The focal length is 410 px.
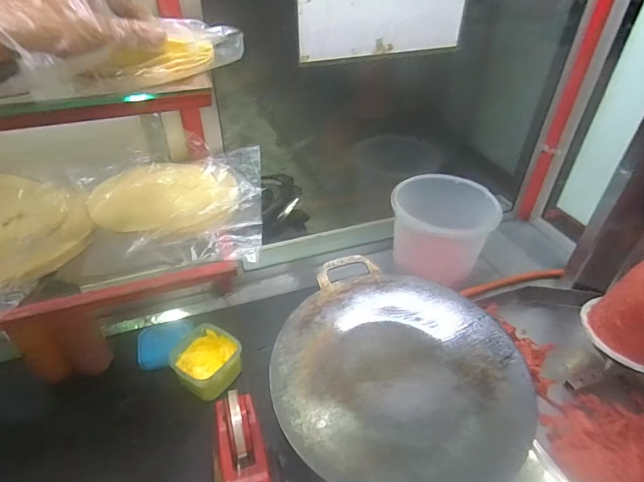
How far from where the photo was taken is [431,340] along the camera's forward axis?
1.961 feet

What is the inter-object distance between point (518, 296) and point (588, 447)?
1.088 feet

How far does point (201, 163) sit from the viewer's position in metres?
0.667

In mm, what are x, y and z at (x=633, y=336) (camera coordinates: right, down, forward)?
(413, 126, 543)

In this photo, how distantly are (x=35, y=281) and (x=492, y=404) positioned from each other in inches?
22.86

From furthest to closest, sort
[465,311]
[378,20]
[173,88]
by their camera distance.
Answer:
[378,20]
[465,311]
[173,88]

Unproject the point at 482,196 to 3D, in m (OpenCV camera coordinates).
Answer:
(0.331, -0.092, 0.846)

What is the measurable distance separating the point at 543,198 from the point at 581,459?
645mm

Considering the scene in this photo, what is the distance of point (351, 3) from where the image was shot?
64.7 cm

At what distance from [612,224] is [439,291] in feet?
1.398

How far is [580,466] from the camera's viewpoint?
0.542 m

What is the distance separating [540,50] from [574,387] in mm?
782

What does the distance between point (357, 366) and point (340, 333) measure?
5.8 cm

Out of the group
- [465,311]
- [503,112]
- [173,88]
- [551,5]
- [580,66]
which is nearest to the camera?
[173,88]

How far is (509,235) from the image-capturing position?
3.547 feet

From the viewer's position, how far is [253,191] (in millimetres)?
604

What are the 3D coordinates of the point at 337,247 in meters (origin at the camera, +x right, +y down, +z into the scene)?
(0.036, 0.014, 0.944)

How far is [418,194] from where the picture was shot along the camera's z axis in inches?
38.51

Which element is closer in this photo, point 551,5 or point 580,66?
point 580,66

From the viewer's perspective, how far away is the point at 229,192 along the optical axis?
23.07 inches

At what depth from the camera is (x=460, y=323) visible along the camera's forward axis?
1.978 ft

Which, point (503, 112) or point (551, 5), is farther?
point (503, 112)

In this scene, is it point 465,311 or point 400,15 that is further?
point 400,15
